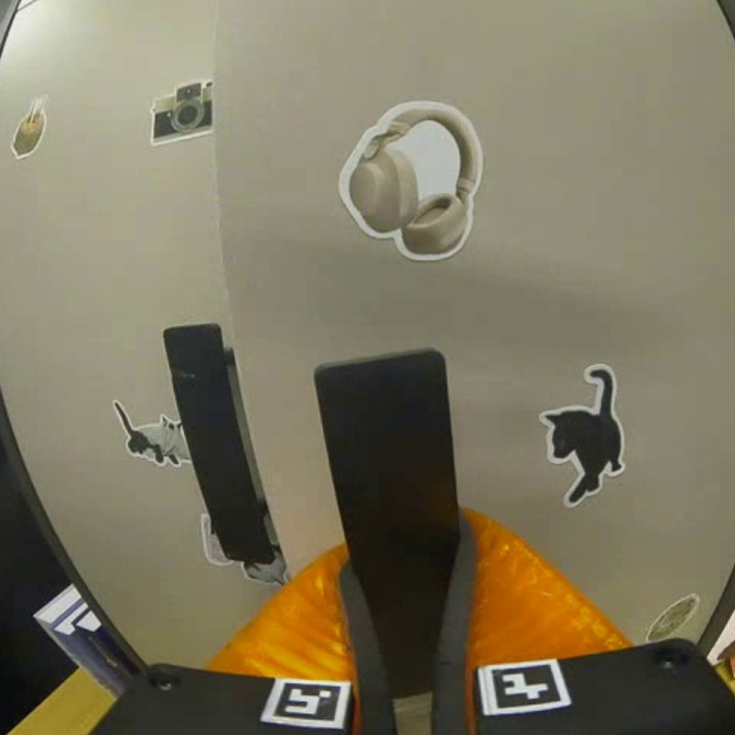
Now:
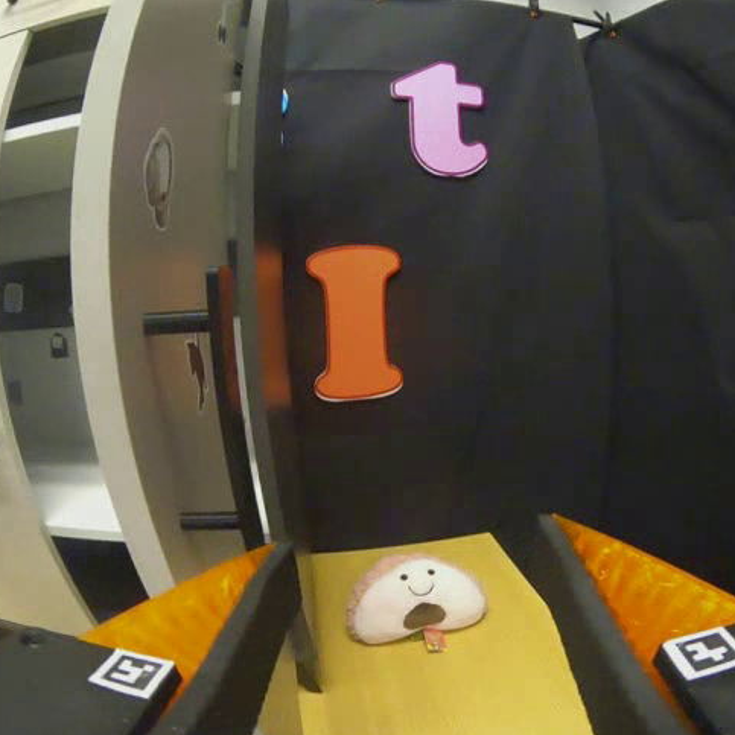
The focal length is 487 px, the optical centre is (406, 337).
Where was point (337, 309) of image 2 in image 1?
hidden
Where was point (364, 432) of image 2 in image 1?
hidden
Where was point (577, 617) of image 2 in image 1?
on the gripper
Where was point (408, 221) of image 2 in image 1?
hidden
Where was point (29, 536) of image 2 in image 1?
hidden
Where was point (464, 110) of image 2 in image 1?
out of view
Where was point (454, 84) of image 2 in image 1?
hidden
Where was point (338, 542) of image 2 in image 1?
hidden
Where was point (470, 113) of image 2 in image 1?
out of view
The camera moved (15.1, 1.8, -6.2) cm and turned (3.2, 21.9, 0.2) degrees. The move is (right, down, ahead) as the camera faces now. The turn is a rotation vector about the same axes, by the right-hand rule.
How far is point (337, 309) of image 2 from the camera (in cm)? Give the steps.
Same point in image 1: hidden, so can't triangulate
Depth ~ 57.0 cm
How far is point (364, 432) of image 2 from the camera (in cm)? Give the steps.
Same point in image 1: hidden, so can't triangulate
Depth ~ 59.2 cm
